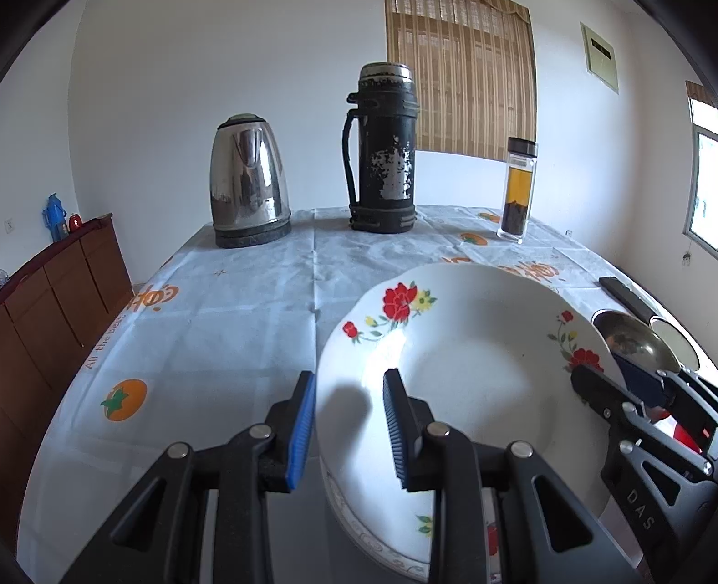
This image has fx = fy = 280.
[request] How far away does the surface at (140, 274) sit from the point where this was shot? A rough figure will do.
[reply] Roughly 1.78 metres from the viewpoint.
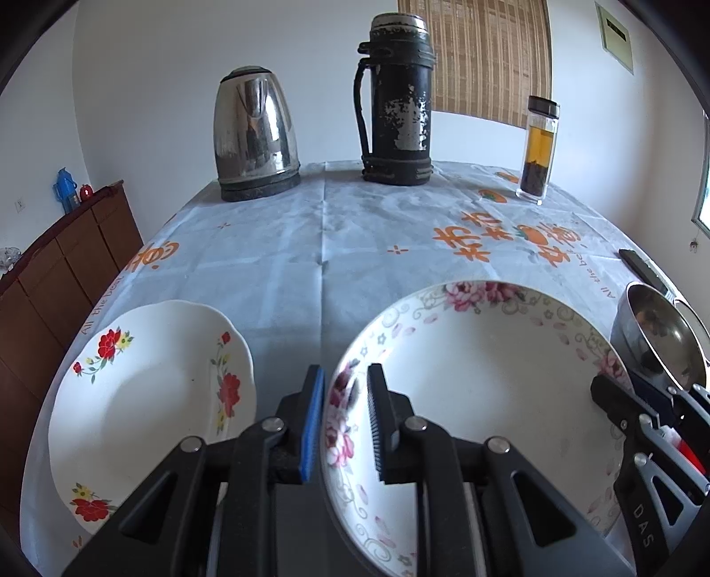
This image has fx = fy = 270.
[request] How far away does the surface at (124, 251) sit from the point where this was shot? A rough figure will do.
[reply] Roughly 1.59 metres from the viewpoint.
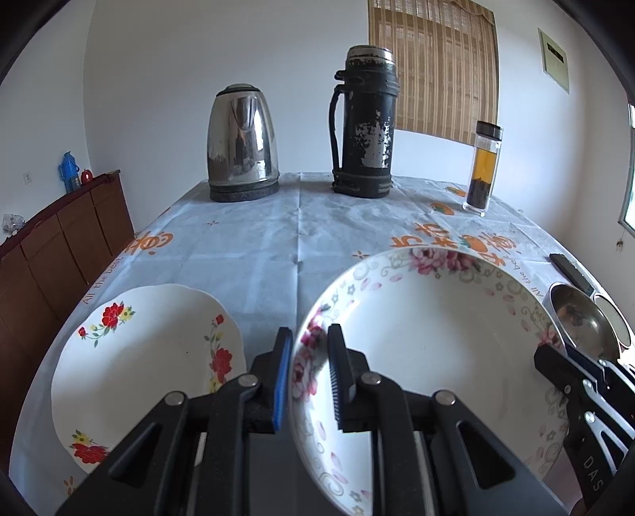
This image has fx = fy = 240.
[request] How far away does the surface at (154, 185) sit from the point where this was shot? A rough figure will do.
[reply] Roughly 1.68 metres from the viewpoint.
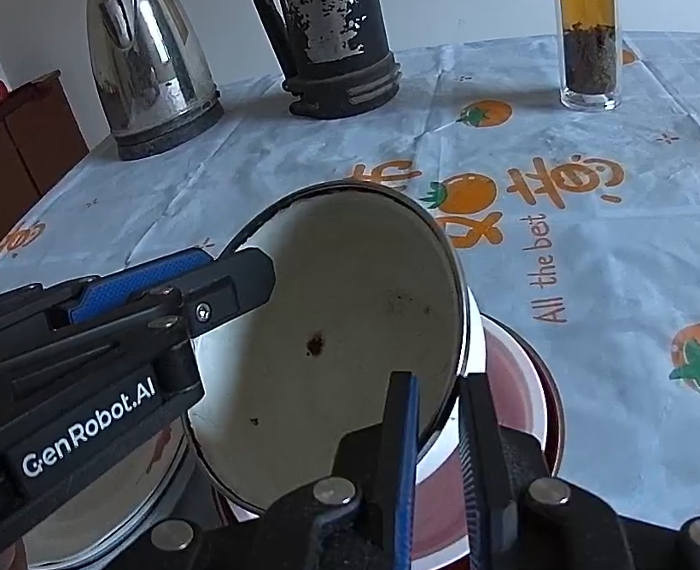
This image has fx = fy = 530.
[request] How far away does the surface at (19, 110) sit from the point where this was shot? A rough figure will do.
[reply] Roughly 1.93 metres from the viewpoint.
